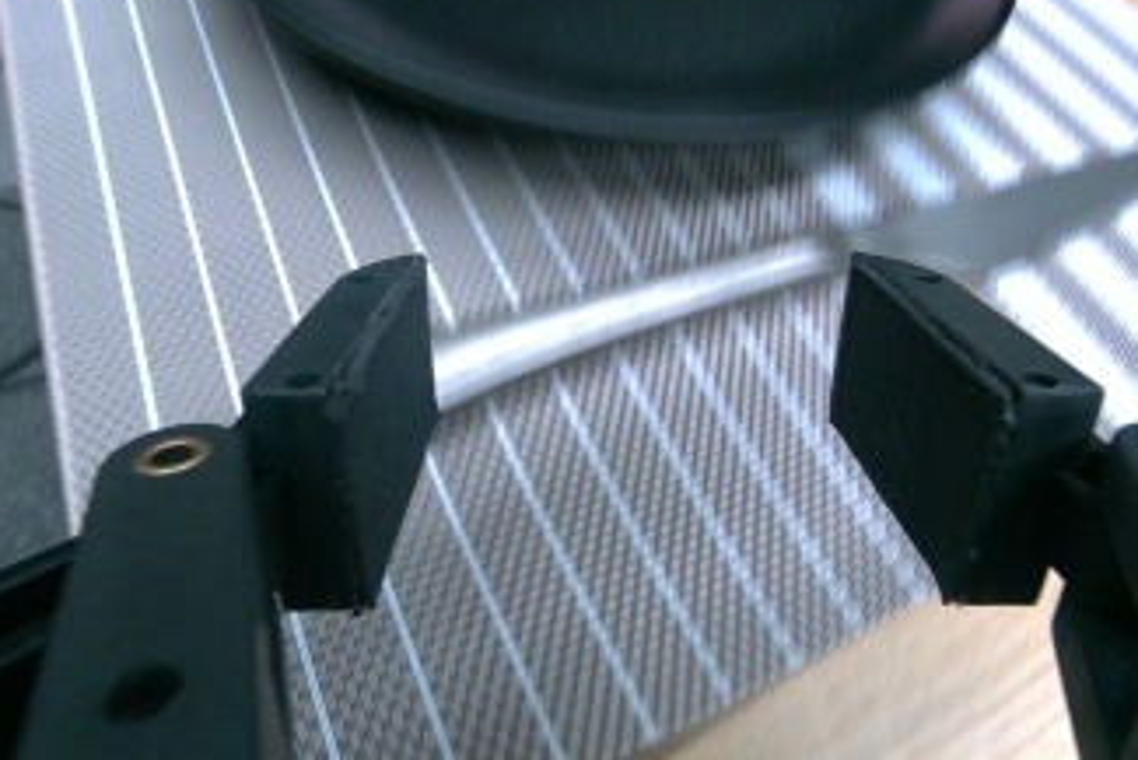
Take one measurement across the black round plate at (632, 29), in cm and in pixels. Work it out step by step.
Real size ≈ 15.6 cm
Edge pixels: (288, 29), (999, 29)
Size in pixels = 999 − 288 = 711 px
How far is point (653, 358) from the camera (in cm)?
14.2
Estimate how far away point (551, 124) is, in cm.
14.2
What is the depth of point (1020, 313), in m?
0.161
